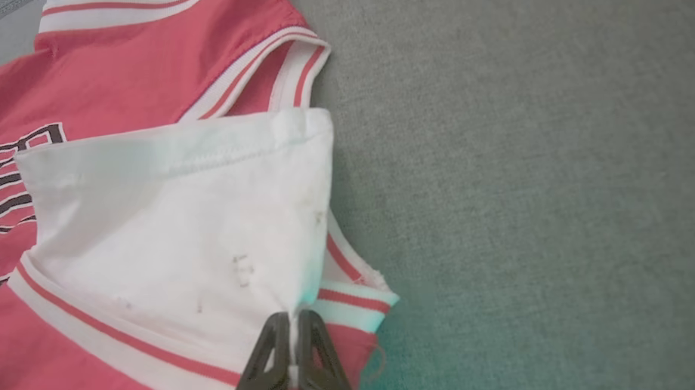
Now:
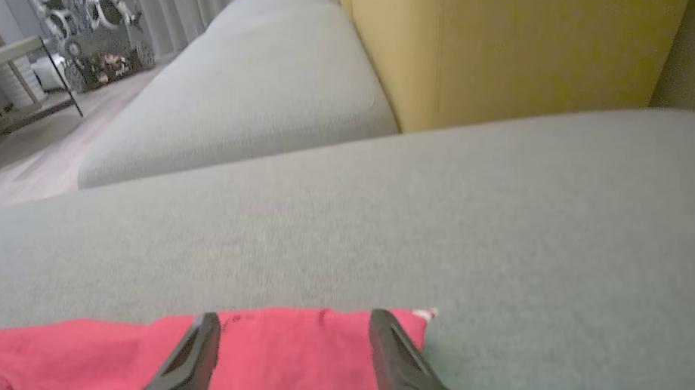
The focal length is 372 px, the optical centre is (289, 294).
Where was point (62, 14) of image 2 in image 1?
out of view
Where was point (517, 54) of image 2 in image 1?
out of view
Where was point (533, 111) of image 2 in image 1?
out of view
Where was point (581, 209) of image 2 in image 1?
out of view
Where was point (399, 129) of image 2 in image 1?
out of view
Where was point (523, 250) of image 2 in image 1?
out of view
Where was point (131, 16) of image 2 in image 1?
out of view
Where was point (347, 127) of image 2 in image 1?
out of view
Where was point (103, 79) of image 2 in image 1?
out of view
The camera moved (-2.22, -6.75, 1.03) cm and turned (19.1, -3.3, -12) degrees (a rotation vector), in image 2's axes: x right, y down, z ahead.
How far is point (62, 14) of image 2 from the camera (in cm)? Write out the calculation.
Match in image 1: out of view, so can't triangulate
Depth by eye ≈ 285.0 cm
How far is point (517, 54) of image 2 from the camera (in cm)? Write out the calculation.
Match in image 1: out of view, so can't triangulate
Depth by eye ≈ 42.8 cm
